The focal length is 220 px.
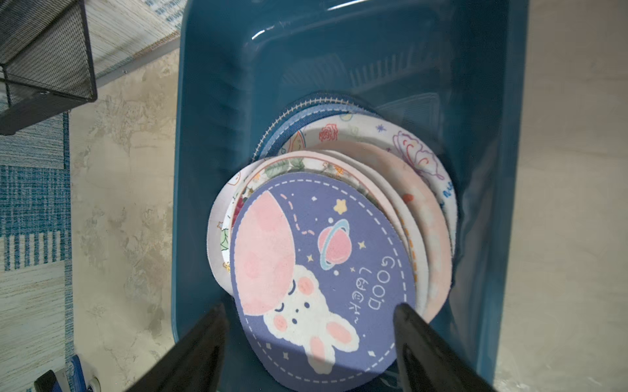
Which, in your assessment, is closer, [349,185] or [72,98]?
[349,185]

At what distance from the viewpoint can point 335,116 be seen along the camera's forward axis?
20.6 cm

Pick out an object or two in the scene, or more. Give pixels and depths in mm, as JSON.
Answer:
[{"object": "storage box", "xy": [210, 101], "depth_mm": 234}, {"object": "coasters", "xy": [323, 265], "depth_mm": 182}]

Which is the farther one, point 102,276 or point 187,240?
point 102,276

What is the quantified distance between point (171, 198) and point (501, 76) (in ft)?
1.27

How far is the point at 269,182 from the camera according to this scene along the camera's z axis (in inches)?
7.95

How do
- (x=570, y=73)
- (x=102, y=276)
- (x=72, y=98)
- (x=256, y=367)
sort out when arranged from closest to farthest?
(x=570, y=73), (x=256, y=367), (x=72, y=98), (x=102, y=276)

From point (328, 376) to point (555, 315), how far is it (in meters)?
0.17

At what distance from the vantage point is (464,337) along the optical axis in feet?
0.44

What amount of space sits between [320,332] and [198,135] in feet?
0.69

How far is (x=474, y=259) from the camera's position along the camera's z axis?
0.13 metres

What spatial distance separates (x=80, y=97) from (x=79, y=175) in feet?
1.05

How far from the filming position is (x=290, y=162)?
0.644 ft

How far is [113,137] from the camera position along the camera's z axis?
0.42 m

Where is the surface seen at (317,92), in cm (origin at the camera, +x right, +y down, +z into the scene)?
(0.8, -9.7, 22.4)

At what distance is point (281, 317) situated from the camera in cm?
20.3

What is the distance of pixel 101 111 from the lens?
0.44 m

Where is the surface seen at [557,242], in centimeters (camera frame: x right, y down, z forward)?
(17.1, 3.1, 15.2)
